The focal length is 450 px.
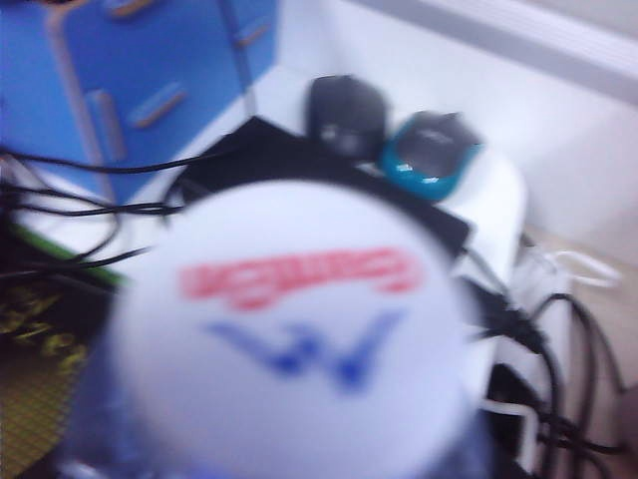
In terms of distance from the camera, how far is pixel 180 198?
0.874 ft

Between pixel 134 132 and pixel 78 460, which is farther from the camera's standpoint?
pixel 134 132

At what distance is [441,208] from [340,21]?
0.588ft

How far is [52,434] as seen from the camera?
19.2 centimetres

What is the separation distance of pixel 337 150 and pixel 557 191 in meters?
0.193

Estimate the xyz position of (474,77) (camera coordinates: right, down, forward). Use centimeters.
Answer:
(11.0, -11.9, 33.6)

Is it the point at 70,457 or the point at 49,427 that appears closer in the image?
the point at 70,457

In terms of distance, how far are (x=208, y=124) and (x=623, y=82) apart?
0.913 feet

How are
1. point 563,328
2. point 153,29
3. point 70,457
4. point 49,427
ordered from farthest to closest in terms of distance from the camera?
point 563,328 > point 153,29 > point 49,427 > point 70,457

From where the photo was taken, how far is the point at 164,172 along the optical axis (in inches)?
11.05

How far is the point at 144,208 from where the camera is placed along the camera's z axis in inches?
10.43

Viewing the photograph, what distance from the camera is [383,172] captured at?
0.303m

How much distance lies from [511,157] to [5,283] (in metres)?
0.349

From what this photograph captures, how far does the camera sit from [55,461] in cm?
7.7

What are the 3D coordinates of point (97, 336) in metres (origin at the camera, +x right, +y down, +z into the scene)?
(-0.110, 0.048, 0.221)

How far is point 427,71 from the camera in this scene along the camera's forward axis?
13.67 inches

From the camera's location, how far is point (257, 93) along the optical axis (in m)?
0.355

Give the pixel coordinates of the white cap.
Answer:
(289, 329)
